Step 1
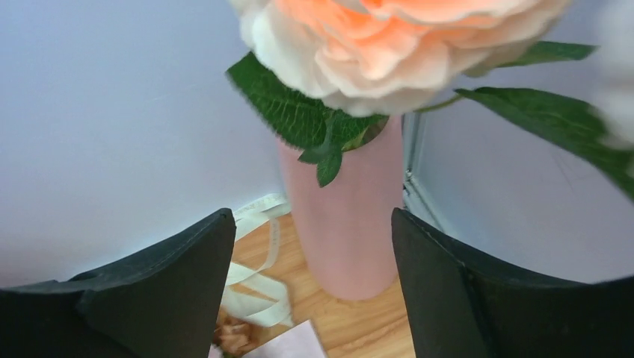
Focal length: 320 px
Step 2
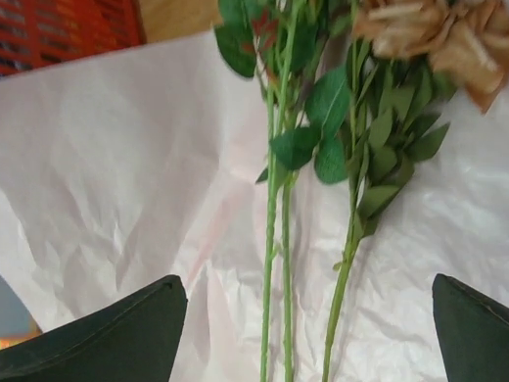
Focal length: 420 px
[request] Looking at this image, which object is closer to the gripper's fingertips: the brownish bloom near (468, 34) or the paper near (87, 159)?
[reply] the brownish bloom
